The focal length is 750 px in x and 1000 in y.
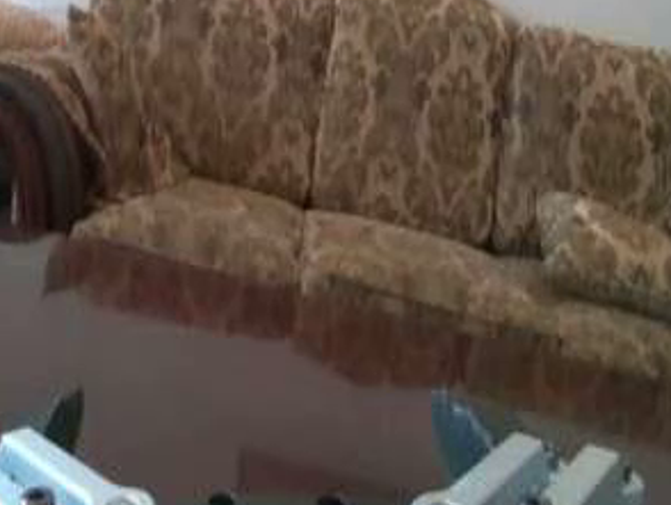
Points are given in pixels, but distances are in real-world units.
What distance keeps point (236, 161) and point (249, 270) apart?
1.978 ft

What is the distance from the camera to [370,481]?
2.446 feet

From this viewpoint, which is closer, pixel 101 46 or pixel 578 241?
pixel 101 46

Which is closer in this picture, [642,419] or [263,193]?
[642,419]

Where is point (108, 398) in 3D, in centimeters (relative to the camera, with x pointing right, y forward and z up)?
(-25.7, 81.7, -12.3)

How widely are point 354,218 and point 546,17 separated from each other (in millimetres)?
911

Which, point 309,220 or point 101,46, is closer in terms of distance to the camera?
point 101,46

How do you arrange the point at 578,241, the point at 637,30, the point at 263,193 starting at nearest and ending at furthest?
the point at 578,241, the point at 263,193, the point at 637,30

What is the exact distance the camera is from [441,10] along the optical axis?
7.490 ft

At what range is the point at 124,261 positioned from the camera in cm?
123.0

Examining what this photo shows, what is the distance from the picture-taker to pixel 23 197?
1666 mm

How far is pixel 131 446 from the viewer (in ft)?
2.443

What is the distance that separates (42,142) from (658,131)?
1.734 meters

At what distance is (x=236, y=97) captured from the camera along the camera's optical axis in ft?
7.279

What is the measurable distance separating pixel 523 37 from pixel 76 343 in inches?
69.52

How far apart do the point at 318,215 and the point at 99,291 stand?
3.630ft

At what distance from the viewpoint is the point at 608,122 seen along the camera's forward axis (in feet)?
7.504

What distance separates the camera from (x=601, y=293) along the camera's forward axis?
1909mm

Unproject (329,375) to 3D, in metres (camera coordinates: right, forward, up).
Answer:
(-0.013, 1.025, -0.122)

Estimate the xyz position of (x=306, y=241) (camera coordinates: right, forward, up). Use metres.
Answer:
(-0.080, 1.885, 0.024)

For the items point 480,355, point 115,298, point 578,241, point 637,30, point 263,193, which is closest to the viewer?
point 115,298

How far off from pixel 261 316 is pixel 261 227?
2.316 feet

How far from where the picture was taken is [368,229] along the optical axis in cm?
204.5
